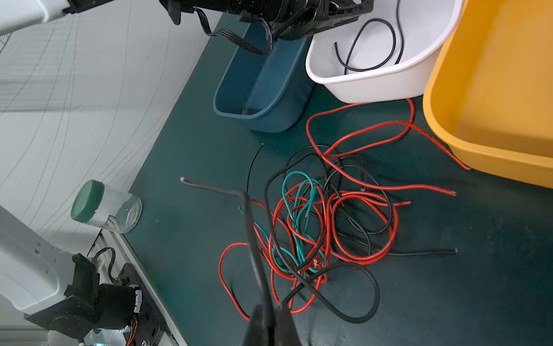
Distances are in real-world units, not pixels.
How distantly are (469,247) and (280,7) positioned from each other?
25.2cm

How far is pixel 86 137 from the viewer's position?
0.626 meters

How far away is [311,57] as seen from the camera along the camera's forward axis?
33.6 centimetres

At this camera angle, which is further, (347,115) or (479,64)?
(347,115)

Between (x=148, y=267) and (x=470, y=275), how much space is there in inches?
19.42

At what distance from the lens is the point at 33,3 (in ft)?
0.549

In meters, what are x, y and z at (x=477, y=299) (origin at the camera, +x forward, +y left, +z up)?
(0.206, -0.152, -0.090)

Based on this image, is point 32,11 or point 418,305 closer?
point 32,11

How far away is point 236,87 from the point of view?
0.469 metres

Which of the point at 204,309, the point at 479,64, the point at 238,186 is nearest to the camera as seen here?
the point at 479,64

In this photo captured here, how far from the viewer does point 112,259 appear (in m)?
0.581

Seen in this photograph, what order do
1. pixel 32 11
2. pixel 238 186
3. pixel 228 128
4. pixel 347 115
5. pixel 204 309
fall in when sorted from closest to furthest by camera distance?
pixel 32 11
pixel 347 115
pixel 204 309
pixel 238 186
pixel 228 128

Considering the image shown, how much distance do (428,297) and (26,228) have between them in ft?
1.412

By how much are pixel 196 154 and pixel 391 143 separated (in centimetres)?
38.4

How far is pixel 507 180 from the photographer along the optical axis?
0.724 feet

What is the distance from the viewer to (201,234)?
43.6 cm

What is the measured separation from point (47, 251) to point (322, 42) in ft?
1.406

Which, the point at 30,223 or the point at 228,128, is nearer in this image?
the point at 228,128

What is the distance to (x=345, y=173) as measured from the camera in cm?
28.7

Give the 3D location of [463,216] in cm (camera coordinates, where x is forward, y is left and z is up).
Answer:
(23.0, -16.0, -3.5)

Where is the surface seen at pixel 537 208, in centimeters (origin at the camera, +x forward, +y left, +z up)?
(20.4, -19.7, -2.5)

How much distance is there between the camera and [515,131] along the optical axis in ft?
0.749

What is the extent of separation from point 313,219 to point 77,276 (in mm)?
325
